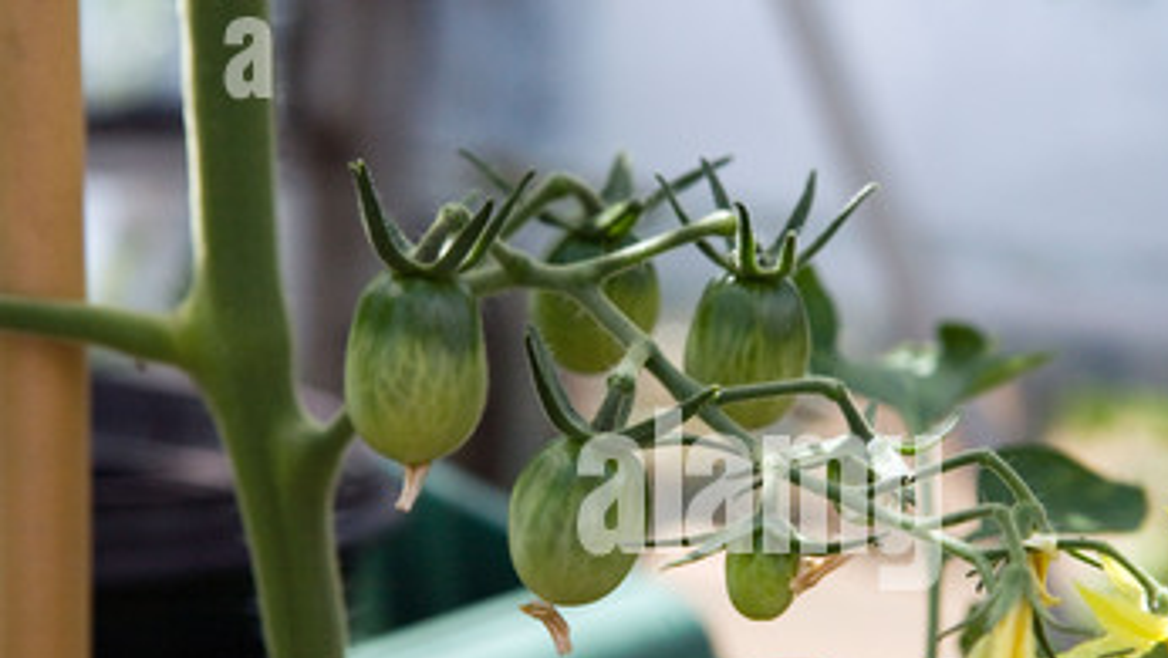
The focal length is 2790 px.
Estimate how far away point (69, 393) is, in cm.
48.2
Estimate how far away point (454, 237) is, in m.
0.386
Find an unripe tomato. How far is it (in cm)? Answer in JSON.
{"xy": [416, 366], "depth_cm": 38.1}
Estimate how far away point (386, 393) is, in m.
0.383
